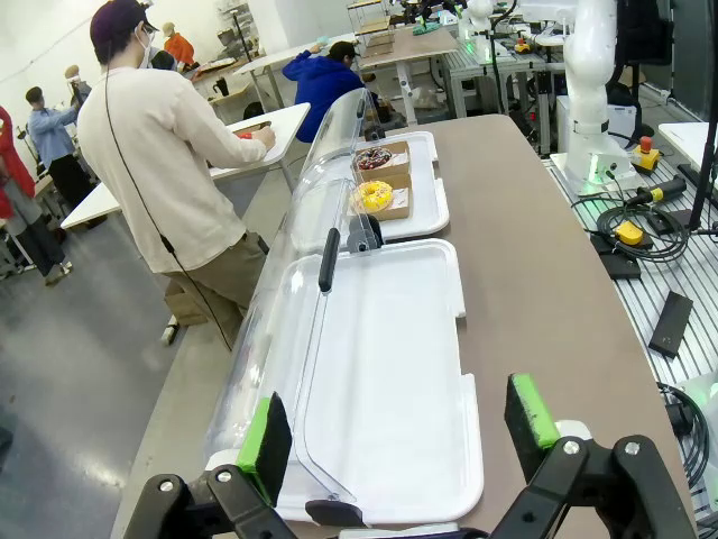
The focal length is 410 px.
Verify: the spot at pixel (535, 43) has smaller depth from the camera than the spot at pixel (180, 184). Return a boolean.
false
Quick one: depth of the spot at pixel (598, 227) in inches?
That's 32.8 in.
Guess how far the spot at pixel (199, 310) is from the lens. [inches]
Its depth is about 79.9 in.
Which one is more distant from the lens: the spot at pixel (519, 293) or the spot at pixel (238, 241)?
The spot at pixel (238, 241) is more distant.
I want to know how far the spot at pixel (450, 40) is from the camera. [inches]
Looks like 85.3 in.
I need the actual distance from the spot at pixel (598, 227) to the spot at pixel (535, 43), not the on-screen one. [inches]
That's roughly 72.7 in.
